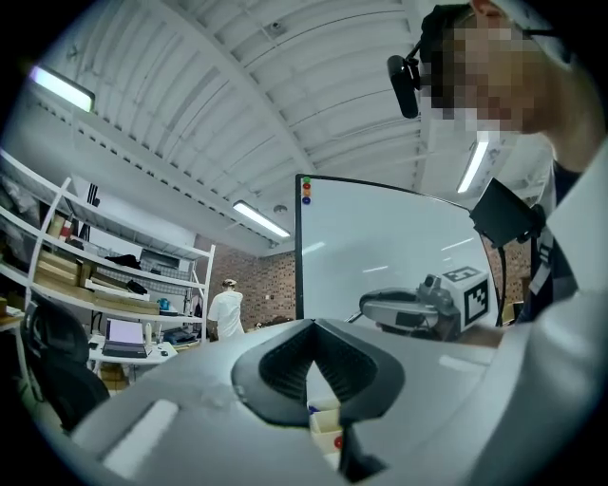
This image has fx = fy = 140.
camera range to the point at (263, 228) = 2.99m
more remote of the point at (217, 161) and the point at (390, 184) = the point at (390, 184)
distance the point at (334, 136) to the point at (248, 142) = 0.95m
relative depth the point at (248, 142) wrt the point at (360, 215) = 0.84m
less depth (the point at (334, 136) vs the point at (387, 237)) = the point at (387, 237)
